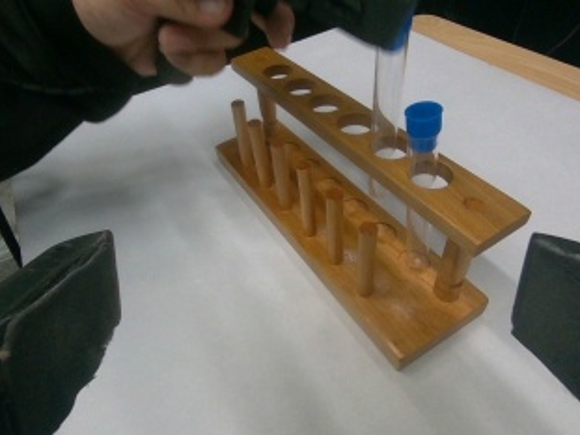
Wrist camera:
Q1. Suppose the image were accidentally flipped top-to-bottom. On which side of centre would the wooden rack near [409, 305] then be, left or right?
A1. right

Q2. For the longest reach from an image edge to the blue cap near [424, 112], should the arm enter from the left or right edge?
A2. left

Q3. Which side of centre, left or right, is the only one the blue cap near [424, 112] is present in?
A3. right

